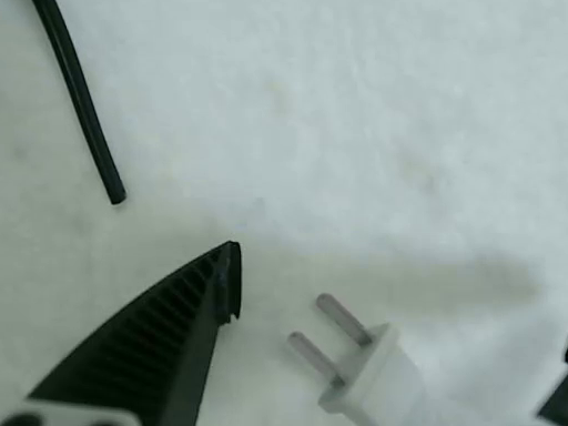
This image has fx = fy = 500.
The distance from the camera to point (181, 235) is 13 cm.
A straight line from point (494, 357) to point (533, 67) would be 7 cm long.
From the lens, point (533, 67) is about 11 cm away.
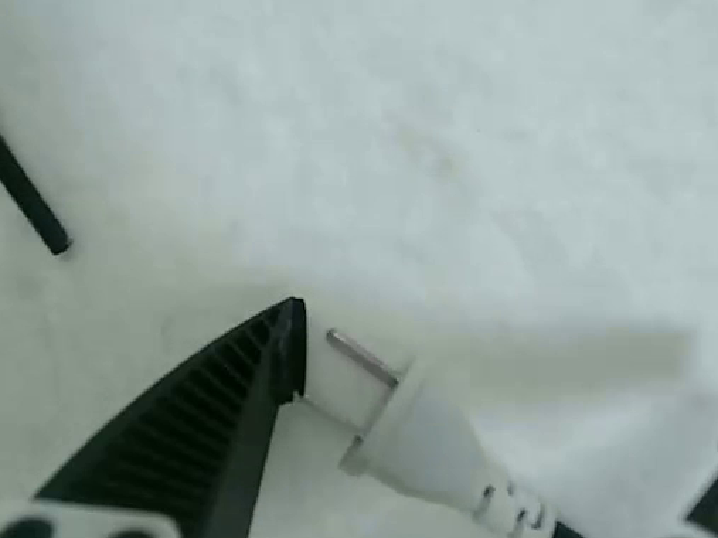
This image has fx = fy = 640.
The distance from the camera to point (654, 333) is 12 cm.
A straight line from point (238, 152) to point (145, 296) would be 4 cm long.
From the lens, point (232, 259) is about 13 cm away.
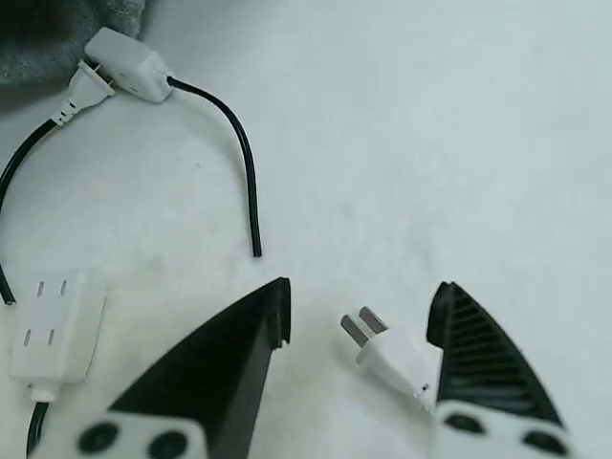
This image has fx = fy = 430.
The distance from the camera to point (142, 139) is 25 cm.
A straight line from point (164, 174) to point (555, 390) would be 21 cm long.
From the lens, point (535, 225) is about 19 cm away.
